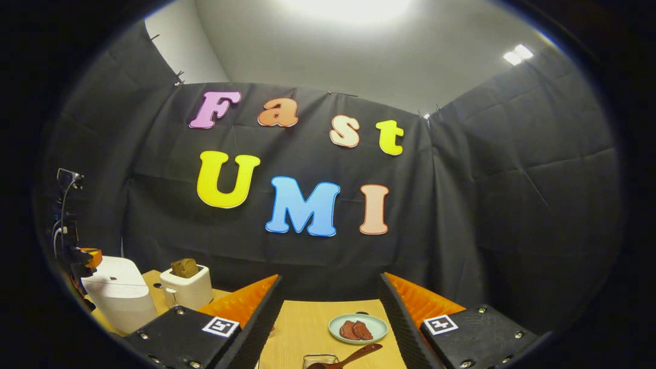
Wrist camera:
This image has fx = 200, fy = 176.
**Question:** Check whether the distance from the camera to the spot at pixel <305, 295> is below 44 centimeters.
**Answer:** No

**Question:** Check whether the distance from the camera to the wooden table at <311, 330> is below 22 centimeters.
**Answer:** No

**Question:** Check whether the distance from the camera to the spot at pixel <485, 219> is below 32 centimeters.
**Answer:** No

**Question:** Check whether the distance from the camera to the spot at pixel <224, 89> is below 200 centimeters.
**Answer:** Yes

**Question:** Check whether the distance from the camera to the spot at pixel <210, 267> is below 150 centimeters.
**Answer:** Yes

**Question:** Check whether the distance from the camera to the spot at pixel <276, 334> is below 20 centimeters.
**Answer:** No

